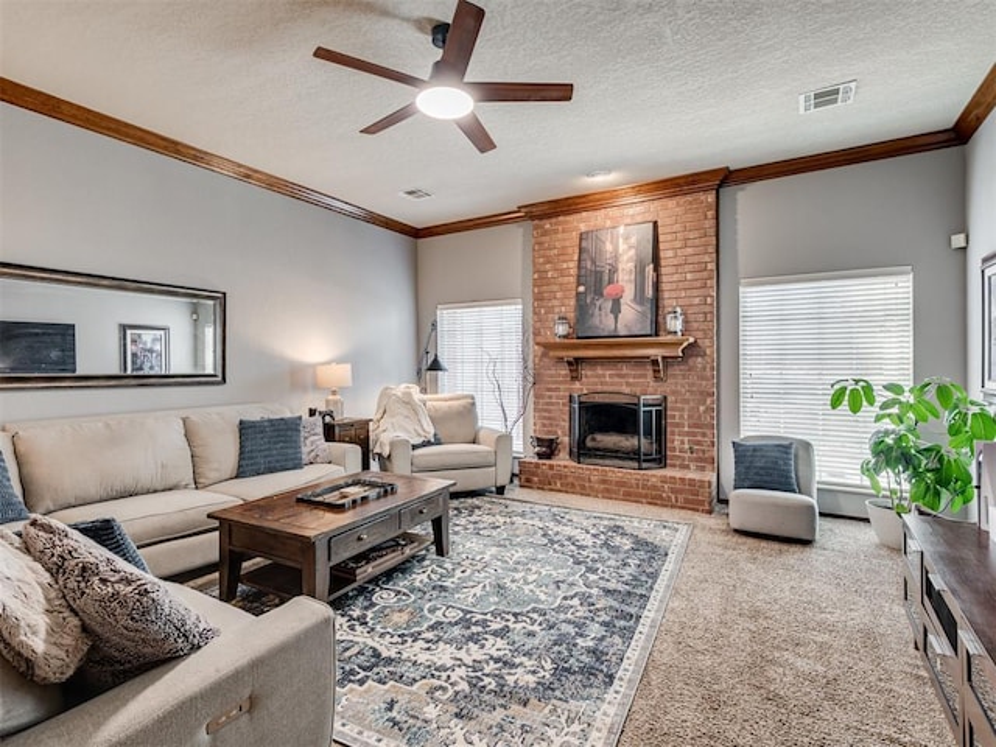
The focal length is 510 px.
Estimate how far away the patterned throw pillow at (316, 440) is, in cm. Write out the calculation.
Opposite edges: (312, 416), (316, 463)
Real size: about 38.0 cm
Apparent size = sqrt((316 - 312)^2 + (463 - 416)^2) = 47 px
Depth = focal length * real size / apparent size = 510 * 38.0 / 47 = 412.3 cm
